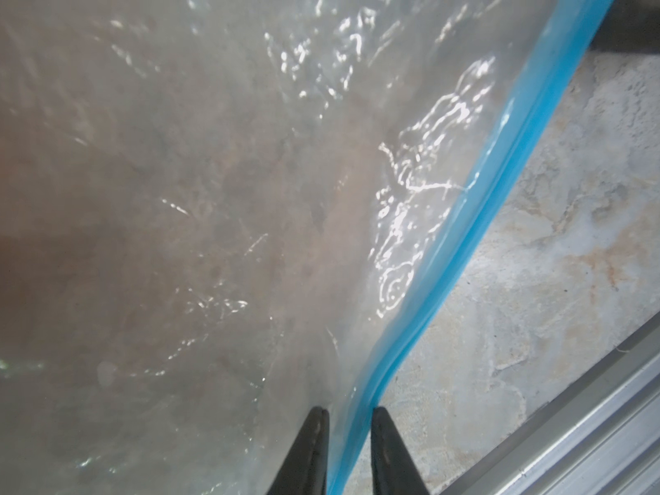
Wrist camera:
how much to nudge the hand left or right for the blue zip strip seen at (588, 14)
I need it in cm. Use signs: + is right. 9.8
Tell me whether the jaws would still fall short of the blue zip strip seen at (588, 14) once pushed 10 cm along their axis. No
